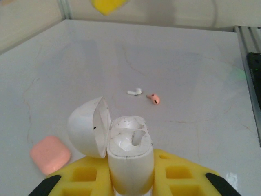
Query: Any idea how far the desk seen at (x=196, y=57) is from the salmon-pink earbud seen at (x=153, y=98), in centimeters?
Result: 21.2 centimeters
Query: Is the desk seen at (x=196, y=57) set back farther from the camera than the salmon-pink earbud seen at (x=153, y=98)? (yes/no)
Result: yes
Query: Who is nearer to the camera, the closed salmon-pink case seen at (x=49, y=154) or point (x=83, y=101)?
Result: the closed salmon-pink case seen at (x=49, y=154)
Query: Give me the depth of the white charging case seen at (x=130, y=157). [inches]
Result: 2.4 inches
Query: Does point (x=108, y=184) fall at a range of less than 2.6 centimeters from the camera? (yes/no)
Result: no
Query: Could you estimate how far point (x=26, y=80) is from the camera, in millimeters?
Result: 404 millimeters
